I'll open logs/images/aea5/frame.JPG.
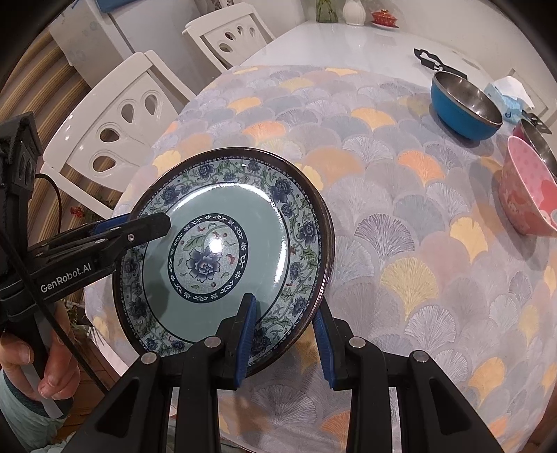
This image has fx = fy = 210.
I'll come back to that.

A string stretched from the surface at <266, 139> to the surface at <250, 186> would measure 4.5 inches.
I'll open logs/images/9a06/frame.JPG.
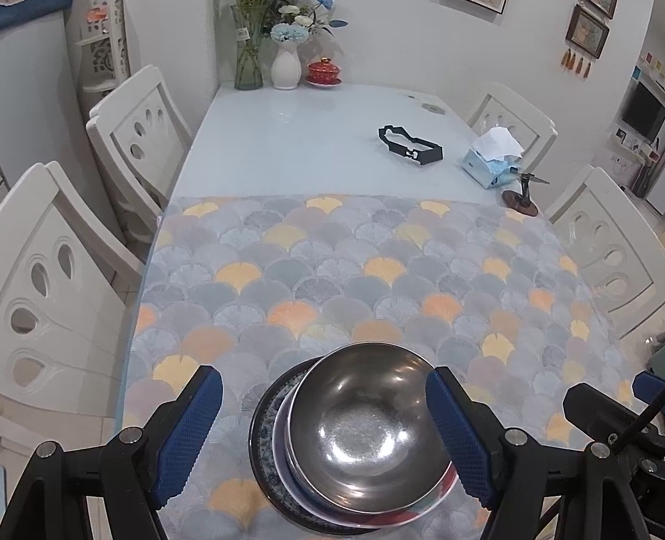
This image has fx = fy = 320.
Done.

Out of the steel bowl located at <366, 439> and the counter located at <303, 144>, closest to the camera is the steel bowl.
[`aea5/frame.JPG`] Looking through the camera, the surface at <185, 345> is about 5.0 inches away.
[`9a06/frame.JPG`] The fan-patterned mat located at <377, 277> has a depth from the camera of 16.7 inches.
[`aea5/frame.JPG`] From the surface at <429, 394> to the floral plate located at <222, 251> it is 5.6 inches.
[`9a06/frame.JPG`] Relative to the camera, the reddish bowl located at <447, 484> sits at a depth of 7.3 inches.
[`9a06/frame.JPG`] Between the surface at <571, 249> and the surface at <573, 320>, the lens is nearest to the surface at <573, 320>.
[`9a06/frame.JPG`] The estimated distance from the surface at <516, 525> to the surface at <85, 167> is 54.6 inches.
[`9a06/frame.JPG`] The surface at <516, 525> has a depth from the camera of 1.7 inches.
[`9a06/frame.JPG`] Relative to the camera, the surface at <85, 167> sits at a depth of 36.1 inches.
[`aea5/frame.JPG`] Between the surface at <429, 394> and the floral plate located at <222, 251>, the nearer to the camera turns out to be the surface at <429, 394>.
